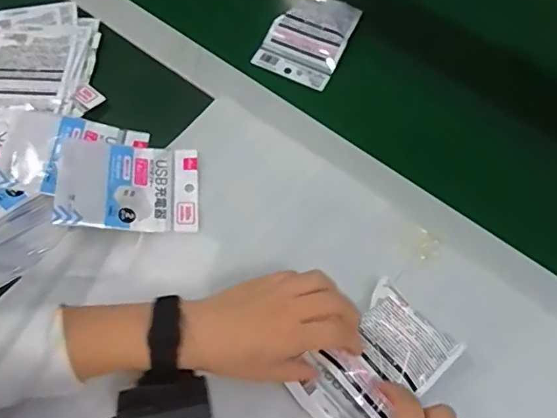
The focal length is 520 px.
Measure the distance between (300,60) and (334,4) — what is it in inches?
3.55

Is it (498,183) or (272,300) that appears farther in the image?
(498,183)

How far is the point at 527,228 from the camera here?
810mm

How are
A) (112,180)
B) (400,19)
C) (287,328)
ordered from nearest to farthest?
1. (287,328)
2. (112,180)
3. (400,19)

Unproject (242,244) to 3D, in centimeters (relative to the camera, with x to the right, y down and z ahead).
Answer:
(-3.5, 3.5, 51.3)

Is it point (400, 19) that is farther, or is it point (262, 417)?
point (400, 19)

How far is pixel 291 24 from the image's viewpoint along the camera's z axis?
66.2 centimetres

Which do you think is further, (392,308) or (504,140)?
(504,140)

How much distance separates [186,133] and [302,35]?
0.206 metres

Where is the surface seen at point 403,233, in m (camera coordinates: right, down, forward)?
(0.122, 0.024, 0.523)

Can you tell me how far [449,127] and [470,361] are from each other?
45.8 cm

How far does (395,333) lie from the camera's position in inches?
17.80

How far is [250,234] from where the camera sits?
1.696ft

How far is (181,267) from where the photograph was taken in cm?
49.8

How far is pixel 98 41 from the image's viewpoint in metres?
0.637

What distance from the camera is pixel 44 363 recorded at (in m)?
0.388

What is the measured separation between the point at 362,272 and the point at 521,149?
441 mm

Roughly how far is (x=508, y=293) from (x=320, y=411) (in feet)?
0.671

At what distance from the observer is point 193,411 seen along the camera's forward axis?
393 mm

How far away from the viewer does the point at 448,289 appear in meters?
0.497

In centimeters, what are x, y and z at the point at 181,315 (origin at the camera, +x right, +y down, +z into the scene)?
(-7.5, 8.1, 39.5)

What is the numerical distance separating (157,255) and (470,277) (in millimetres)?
297

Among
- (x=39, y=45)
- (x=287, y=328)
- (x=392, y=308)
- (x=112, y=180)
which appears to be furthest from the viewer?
(x=39, y=45)
